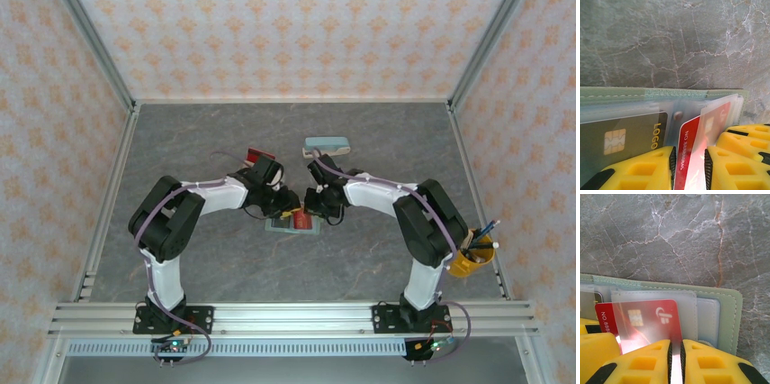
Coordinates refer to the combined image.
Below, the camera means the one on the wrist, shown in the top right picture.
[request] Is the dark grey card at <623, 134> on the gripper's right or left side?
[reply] Going by the photo, left.
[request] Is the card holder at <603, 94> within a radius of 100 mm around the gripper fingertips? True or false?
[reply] True.
